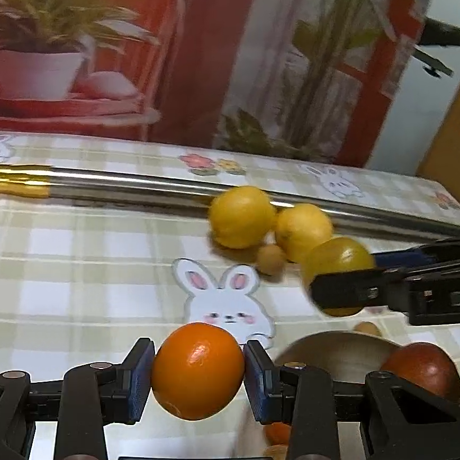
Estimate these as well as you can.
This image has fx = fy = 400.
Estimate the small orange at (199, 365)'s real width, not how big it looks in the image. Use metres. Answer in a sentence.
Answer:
Edge to edge, the small orange at (199, 365) spans 0.031 m.
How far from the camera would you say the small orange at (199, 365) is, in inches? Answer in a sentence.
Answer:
The estimated depth of the small orange at (199, 365) from the camera is 5.1 in.
